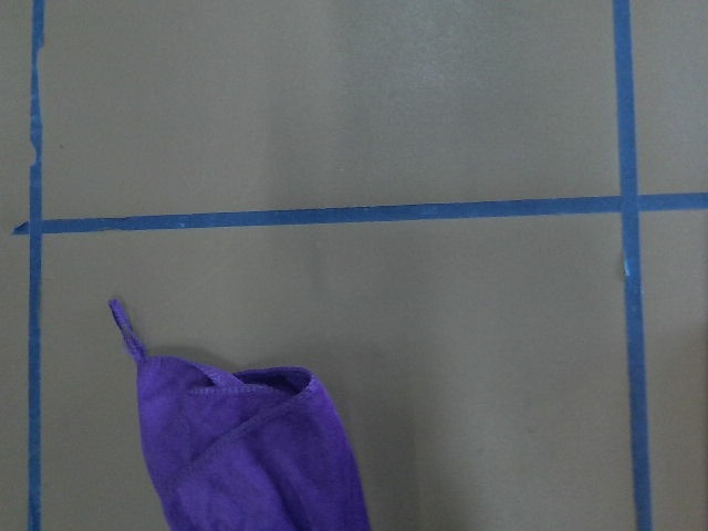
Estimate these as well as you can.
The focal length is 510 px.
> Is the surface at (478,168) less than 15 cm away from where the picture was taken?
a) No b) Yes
a
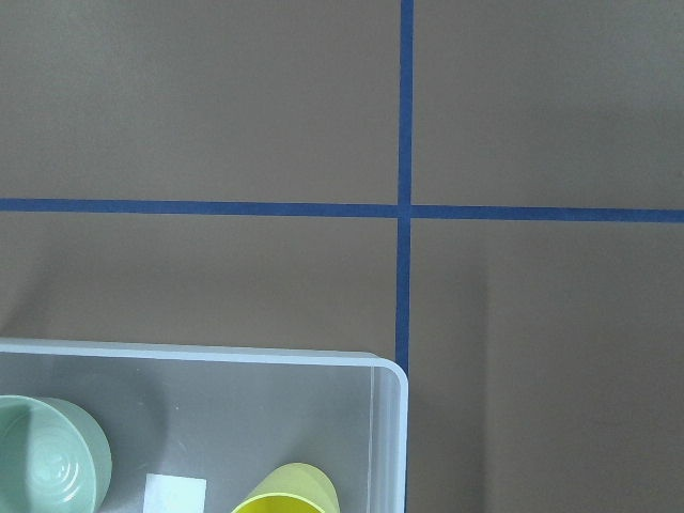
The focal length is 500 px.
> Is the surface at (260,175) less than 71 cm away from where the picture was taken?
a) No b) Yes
b
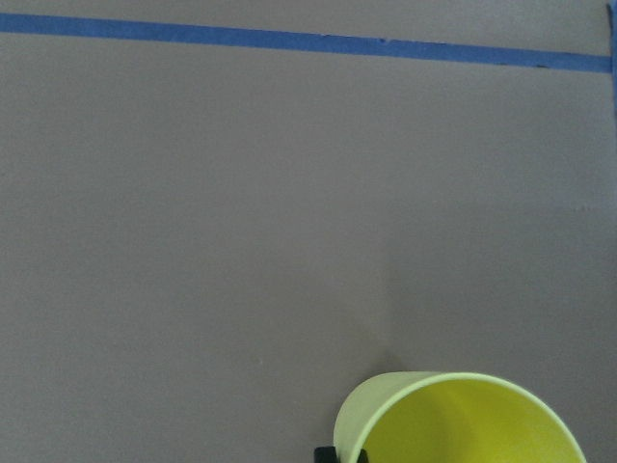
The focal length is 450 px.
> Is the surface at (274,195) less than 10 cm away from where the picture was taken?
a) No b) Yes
a
